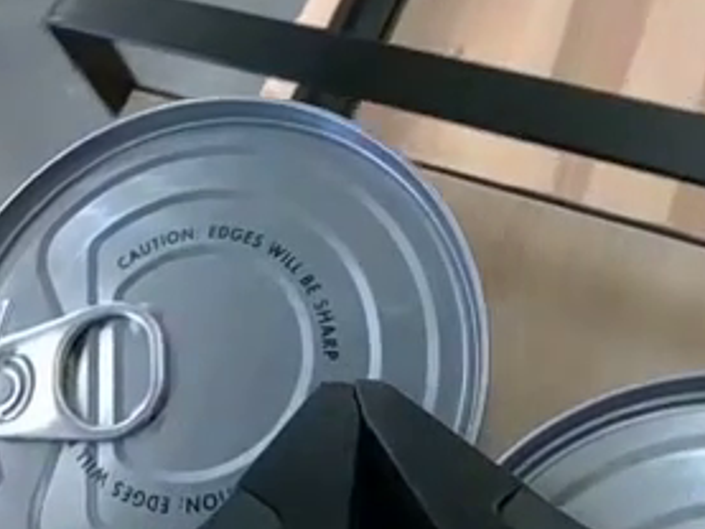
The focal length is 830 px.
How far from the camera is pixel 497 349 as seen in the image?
0.945 feet

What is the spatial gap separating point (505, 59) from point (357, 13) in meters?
0.064

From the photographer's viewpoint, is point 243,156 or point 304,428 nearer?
point 304,428

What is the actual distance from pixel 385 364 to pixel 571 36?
0.826ft

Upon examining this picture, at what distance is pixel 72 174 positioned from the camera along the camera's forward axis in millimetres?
134

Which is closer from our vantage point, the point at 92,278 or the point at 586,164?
the point at 92,278

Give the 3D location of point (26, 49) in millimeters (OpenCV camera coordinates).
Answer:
(-582, -383, 1430)

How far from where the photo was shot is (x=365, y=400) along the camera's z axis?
3.91 inches

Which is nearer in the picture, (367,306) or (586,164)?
(367,306)

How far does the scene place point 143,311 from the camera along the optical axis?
12.3 cm

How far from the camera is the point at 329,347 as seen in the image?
0.120m

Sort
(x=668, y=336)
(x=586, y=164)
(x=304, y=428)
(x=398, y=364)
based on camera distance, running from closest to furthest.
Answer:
(x=304, y=428), (x=398, y=364), (x=668, y=336), (x=586, y=164)

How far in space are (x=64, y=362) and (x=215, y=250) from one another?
0.029 metres

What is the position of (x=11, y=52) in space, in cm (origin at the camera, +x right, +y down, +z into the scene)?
(-61.1, -38.0, 143.3)

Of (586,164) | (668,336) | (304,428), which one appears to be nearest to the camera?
(304,428)

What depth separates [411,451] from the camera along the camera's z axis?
0.083 meters

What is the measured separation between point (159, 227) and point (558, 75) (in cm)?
23.6

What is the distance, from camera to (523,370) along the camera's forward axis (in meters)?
0.284

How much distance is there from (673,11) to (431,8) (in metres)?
0.094

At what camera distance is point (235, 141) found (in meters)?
0.132

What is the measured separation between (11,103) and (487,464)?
57.80 inches

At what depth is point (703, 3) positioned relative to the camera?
1.080 feet

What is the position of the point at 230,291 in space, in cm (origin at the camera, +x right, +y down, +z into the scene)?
(-1.9, 0.4, 12.5)
